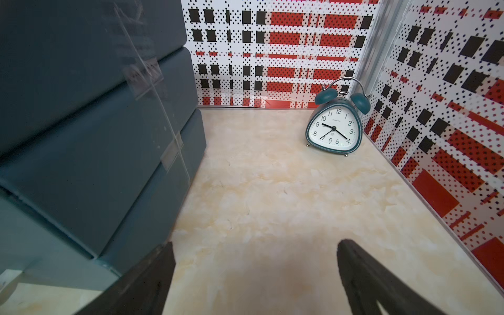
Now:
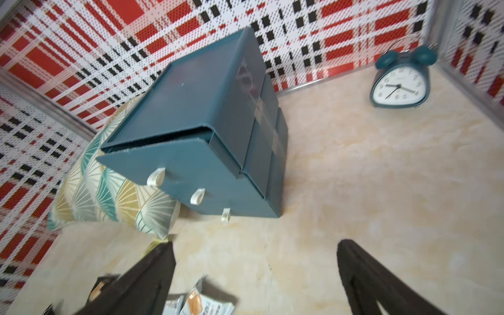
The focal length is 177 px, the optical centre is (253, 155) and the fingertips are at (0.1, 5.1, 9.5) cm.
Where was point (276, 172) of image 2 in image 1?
[157, 201]
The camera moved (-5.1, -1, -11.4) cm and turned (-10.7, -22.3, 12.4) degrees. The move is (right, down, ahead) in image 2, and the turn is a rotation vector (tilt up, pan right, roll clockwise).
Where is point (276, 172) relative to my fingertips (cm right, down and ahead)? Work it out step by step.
Match in image 1: (157, 201)
Lens distortion: small
Without the rotation = (157, 201) rotated by (10.7, 22.3, -12.4) degrees = (242, 174)
Disparity in x = 242 - 276 = -34 px
Pixels from centre = 242 - 253 = -11 px
Depth = (focal length * move right - pixels from centre * move ahead) / disparity = (177 * (-5.1) - (-11) * (-11.4)) / (-34) = (-902.7 - 125.4) / (-34) = -1028.1 / (-34) = 30.2 cm
Right of the camera = (x - centre x) * depth / focal length = (276 - 253) * 30.2 / 177 = 3.9 cm
Down from the camera = (y - centre y) * depth / focal length = (172 - 155) * 30.2 / 177 = 2.9 cm
From the fingertips = (right, down, depth) - fingertips = (3.9, 2.9, 30.2) - (0.1, 5.1, 9.5) = (3.8, -2.2, 20.7) cm
Between the fingers? no
